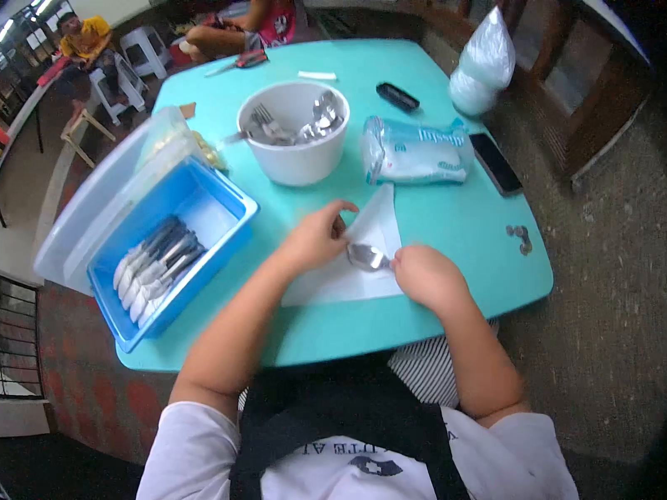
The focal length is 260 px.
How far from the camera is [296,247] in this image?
32.1 centimetres

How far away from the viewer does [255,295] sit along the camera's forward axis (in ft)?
0.970

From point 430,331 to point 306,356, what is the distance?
0.196 metres

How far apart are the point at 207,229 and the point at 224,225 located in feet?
0.110

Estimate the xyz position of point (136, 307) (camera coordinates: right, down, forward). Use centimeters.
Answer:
(-30.6, 9.0, 30.6)

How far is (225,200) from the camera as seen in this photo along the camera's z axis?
1.403ft

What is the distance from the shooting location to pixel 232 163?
0.472 m

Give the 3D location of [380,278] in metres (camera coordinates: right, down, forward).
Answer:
(0.071, 0.043, 0.380)

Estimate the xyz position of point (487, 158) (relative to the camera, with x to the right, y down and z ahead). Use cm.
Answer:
(34.7, -20.4, 47.1)

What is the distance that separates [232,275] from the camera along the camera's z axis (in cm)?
41.6

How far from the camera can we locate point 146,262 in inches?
14.52

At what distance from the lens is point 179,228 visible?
40.5 centimetres

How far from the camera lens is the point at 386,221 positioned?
423mm

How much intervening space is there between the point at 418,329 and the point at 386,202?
0.215 metres

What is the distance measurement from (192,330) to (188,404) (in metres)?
0.183

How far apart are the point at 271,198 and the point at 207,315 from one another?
239mm

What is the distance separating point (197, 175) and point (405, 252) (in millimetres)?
379

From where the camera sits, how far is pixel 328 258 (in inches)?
13.16
